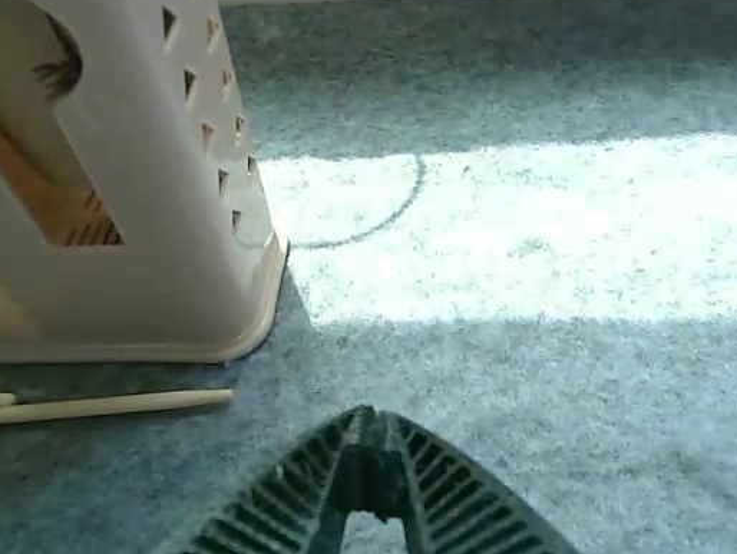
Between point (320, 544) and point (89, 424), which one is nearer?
point (320, 544)

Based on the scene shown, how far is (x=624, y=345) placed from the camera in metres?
0.219

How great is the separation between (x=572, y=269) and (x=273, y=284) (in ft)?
0.376

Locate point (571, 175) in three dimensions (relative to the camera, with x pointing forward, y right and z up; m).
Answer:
(0.280, 0.089, 0.044)

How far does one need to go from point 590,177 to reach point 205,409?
0.185 m

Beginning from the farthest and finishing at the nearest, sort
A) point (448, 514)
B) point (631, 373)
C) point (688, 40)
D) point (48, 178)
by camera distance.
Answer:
point (688, 40), point (631, 373), point (48, 178), point (448, 514)

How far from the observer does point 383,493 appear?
0.108 m

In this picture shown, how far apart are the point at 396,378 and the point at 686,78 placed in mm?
230

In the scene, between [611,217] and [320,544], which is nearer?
[320,544]

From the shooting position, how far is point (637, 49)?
34.3 centimetres

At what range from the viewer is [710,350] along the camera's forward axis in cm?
21.5

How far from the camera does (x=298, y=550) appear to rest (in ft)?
0.278

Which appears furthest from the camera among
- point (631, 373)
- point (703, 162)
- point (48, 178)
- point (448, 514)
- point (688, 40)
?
point (688, 40)

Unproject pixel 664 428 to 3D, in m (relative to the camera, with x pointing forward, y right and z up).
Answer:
(0.197, 0.094, -0.048)

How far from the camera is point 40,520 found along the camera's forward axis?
19.6 cm

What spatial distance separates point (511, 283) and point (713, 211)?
0.094 meters

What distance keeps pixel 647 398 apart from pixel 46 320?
0.198m

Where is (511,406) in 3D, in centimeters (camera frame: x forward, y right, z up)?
(20.7, 4.7, -4.3)

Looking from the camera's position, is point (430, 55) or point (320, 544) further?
point (430, 55)

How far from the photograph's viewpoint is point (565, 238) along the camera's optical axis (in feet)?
0.838

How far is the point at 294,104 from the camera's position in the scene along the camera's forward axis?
332 mm

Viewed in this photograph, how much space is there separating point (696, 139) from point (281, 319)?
0.205 metres

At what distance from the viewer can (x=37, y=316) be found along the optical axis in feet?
0.719
